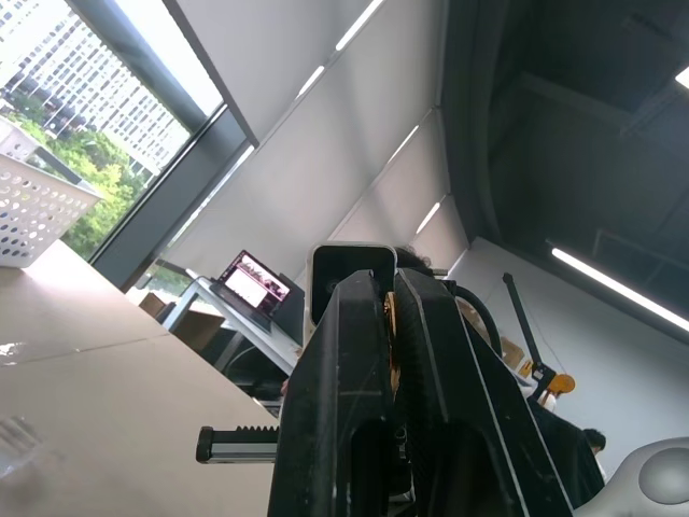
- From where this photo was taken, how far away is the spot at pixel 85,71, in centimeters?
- 147.0 cm.
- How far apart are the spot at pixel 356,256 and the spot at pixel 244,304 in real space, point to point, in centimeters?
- 154.0 cm.
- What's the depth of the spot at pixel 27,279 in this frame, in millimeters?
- 464 mm.
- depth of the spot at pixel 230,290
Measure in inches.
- 67.6 in.
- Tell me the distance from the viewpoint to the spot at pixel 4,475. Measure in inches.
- 9.2 in.
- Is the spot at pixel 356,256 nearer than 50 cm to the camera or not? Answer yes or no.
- Yes.
